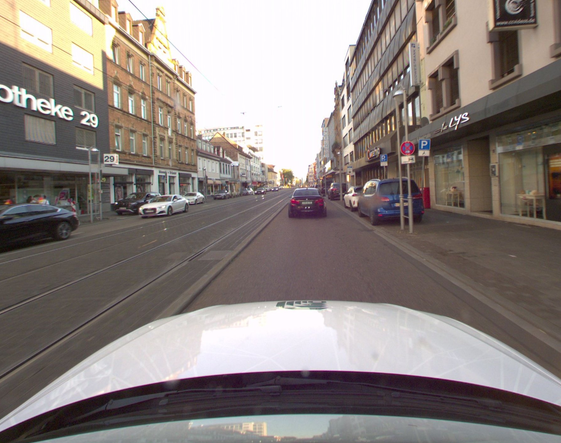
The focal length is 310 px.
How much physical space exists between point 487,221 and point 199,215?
14302 mm

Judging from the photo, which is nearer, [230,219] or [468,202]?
[468,202]

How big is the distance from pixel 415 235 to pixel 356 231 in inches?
83.1

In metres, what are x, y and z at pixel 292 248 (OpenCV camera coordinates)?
(0.33, 0.63, 7.85)

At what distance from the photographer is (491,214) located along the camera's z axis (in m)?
10.5

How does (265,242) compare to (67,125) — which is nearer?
(265,242)

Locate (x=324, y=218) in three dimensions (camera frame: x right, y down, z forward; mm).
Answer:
(2116, -187, 14483)

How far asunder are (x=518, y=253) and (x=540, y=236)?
2.04m

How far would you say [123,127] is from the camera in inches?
1107

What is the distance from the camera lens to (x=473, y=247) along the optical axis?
6.77 meters

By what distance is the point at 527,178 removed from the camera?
9319 millimetres

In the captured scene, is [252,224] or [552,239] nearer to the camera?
[552,239]

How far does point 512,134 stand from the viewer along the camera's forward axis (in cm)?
968

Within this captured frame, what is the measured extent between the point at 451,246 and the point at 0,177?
26.2m

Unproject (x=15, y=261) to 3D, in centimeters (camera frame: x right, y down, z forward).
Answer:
(-615, 88, 767)

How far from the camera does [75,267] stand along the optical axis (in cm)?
669

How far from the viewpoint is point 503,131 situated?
1078cm

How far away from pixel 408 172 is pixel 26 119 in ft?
84.2

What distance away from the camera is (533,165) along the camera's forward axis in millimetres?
9048

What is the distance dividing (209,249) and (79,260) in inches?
109

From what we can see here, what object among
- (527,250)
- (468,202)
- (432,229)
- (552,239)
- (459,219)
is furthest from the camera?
(468,202)

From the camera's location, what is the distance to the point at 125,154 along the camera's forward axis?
28763 millimetres

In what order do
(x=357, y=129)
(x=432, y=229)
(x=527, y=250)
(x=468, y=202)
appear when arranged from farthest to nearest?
1. (x=357, y=129)
2. (x=468, y=202)
3. (x=432, y=229)
4. (x=527, y=250)
